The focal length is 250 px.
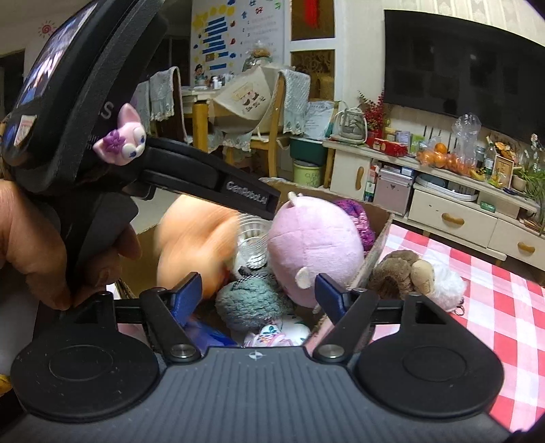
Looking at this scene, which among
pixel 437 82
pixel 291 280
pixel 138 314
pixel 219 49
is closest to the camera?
pixel 138 314

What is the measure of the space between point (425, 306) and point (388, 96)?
64.60 inches

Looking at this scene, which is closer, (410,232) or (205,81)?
(410,232)

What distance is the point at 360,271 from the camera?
197mm

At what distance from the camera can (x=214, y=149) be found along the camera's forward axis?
1.76 metres

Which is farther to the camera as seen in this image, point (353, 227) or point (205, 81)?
point (205, 81)

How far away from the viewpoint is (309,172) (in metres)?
1.66

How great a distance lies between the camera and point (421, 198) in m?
1.15

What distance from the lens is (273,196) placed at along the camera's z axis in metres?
0.13

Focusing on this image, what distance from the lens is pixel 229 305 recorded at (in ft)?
0.70

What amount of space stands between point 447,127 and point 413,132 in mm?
243

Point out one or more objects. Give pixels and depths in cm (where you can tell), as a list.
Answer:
- grey-green yarn ball (252, 303): 20.8 cm
- orange plush (194, 239)

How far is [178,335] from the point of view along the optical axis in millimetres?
62

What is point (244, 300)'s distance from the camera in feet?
0.69

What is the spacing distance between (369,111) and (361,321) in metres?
1.65

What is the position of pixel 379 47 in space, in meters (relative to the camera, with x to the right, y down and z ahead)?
(0.785, -1.093, 1.243)

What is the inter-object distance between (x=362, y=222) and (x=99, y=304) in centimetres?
28.5

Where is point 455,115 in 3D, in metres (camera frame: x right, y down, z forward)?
(1.139, -0.579, 1.054)
